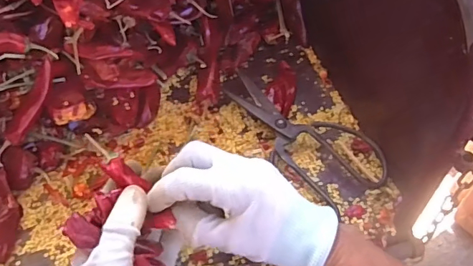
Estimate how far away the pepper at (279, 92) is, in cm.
51.8
